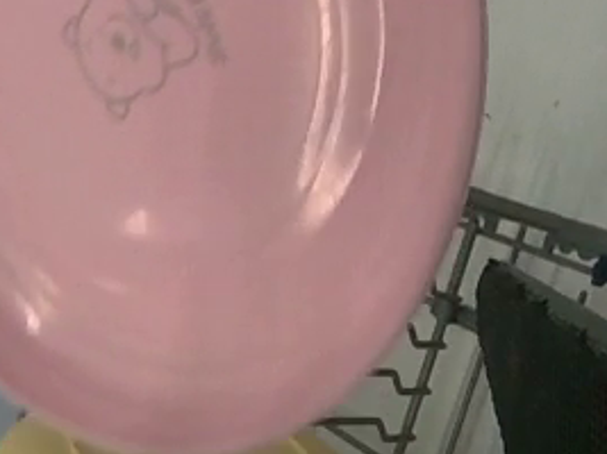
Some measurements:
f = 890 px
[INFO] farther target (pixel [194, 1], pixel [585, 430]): Pixel [194, 1].
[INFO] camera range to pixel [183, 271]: 0.217 m.
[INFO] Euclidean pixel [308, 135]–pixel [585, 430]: 0.101 m.
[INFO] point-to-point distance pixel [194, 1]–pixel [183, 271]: 0.065 m.
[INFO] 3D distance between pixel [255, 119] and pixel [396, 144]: 0.038 m.
